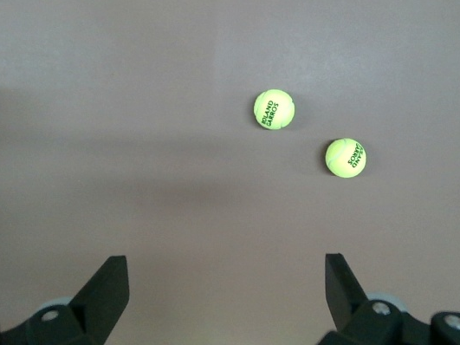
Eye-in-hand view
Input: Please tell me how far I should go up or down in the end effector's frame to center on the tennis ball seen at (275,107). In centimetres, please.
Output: The gripper should go 6.6 centimetres up.
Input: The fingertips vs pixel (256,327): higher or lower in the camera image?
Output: The fingertips are higher in the camera image.
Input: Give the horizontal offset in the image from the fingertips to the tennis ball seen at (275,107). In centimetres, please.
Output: Around 5.6 centimetres right.
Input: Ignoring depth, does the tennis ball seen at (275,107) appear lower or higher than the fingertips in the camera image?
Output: In the camera image, the tennis ball seen at (275,107) appears higher than the fingertips.
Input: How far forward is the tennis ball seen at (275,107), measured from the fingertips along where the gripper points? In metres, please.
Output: That'd be 0.388 metres.
